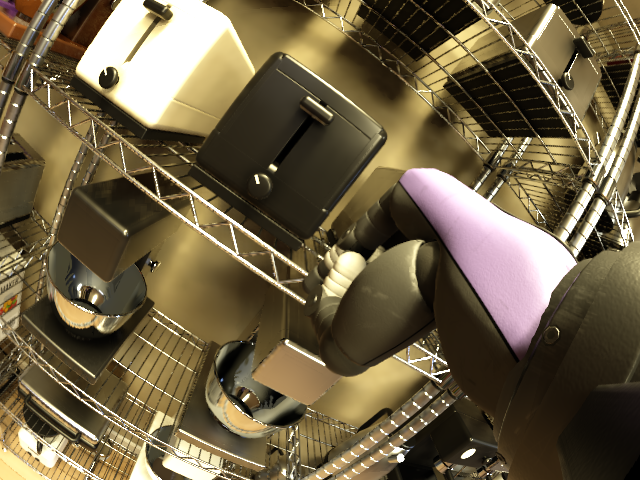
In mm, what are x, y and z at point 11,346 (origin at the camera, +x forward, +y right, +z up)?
(753, -1378, -476)

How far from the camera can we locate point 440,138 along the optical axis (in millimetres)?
676

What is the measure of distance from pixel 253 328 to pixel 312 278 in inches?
19.62

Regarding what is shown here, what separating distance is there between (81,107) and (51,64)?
0.211m

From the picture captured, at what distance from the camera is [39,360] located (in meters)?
0.514

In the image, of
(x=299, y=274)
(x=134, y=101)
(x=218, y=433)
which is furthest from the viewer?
(x=299, y=274)

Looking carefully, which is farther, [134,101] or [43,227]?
[43,227]

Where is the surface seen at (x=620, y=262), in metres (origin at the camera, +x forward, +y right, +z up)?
(0.033, 0.053, -0.004)

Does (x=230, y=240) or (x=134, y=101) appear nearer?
(x=134, y=101)

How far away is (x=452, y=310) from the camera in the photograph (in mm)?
64

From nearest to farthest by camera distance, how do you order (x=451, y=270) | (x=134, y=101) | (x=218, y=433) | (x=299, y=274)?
(x=451, y=270)
(x=134, y=101)
(x=218, y=433)
(x=299, y=274)

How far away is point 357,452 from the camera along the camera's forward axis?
0.427 m

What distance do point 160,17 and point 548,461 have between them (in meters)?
0.430

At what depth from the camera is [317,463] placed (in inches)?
39.32

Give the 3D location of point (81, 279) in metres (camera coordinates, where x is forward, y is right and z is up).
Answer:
(0.473, -0.491, -0.081)

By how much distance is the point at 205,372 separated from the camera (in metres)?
0.587

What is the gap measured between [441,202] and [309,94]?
26.1 centimetres

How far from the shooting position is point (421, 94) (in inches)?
25.28

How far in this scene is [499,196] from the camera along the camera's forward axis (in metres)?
0.732

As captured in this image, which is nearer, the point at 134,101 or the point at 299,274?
the point at 134,101

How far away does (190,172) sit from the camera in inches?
12.43

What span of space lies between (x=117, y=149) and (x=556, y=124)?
0.937 meters

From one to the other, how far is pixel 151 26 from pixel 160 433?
90.1 cm
